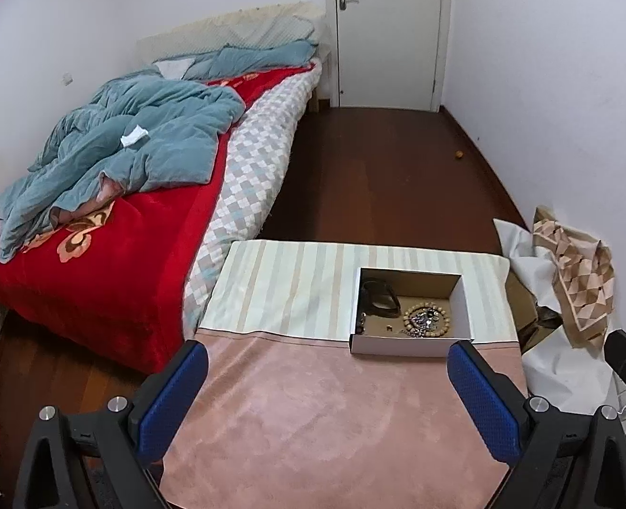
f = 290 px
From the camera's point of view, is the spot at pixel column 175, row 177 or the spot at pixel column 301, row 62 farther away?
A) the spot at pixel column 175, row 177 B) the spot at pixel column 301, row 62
B

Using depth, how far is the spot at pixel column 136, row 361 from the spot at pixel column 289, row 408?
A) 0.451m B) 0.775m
A

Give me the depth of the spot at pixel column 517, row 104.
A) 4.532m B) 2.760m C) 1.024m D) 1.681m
C

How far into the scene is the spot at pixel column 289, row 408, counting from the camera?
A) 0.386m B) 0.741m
A

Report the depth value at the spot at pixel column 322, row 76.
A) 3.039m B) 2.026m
B

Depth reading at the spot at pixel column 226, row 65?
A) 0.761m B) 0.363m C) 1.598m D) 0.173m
C

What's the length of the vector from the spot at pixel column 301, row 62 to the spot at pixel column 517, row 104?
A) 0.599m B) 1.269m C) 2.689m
B

